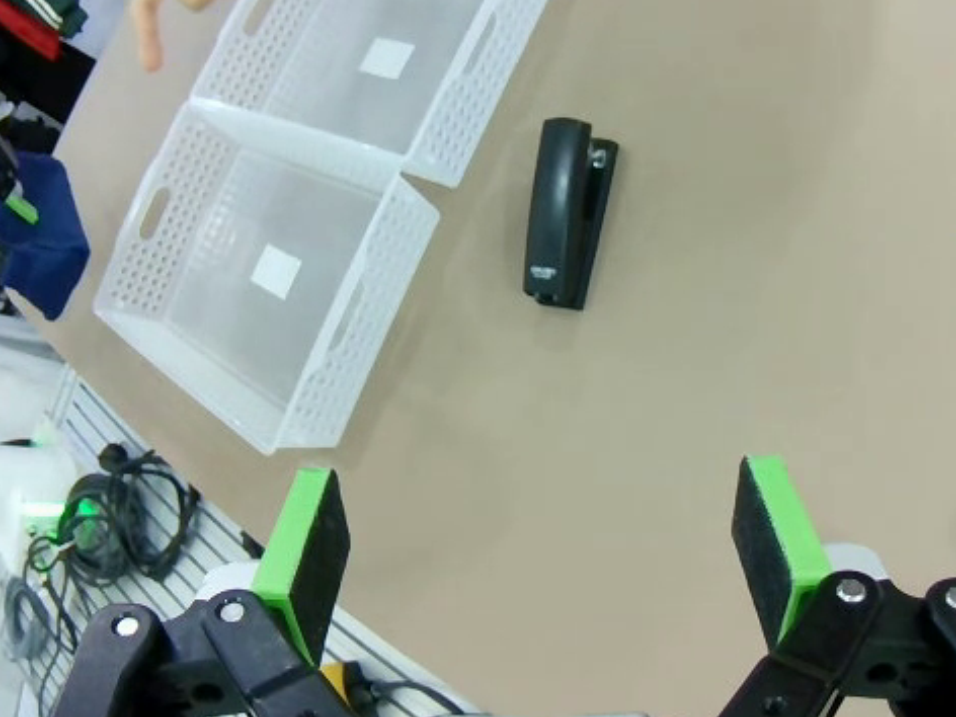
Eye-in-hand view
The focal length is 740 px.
est. length of the black stapler	5 inches
